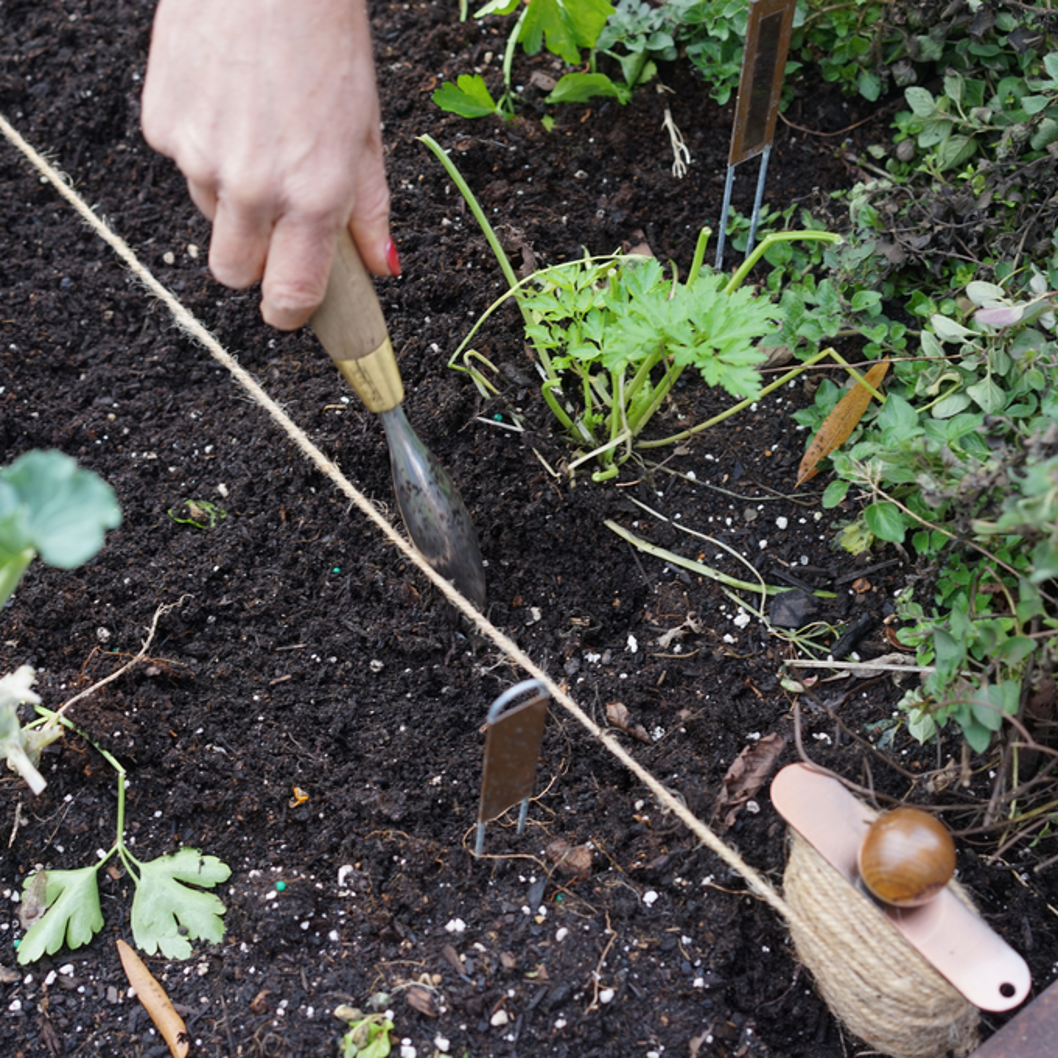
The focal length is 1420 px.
Q1. What is the direct line distance between the green seedling located at [630, 333] and the garden trowel located at [385, 397], in mm?
A1. 96 millimeters

Q2. Is the green plant located at [153, 898] more distant from the camera than 1300 millimeters? Yes or no?
A2. no

Q3. What is the distance between the camera and the green seedling located at [630, 333], in mm?
A3. 534 millimeters

Q4. Checking: how far is the plant stem located at [736, 406] from my camera right now, in mm?
A4. 611 millimeters

Q5. I'd like to know which is nearer the camera: the metal stake located at [511, 753] or the small stick located at [119, 671].
A5. the metal stake

Q6. What is the depth value of the garden trowel, in mm?
A6. 536 millimeters

Q7. camera to the spot at [473, 134] distance pls
In mm, please.
A7. 710 millimeters

Q8. the camera and the spot at [573, 742] less than 310 millimeters apart? Yes or no?
A8. no

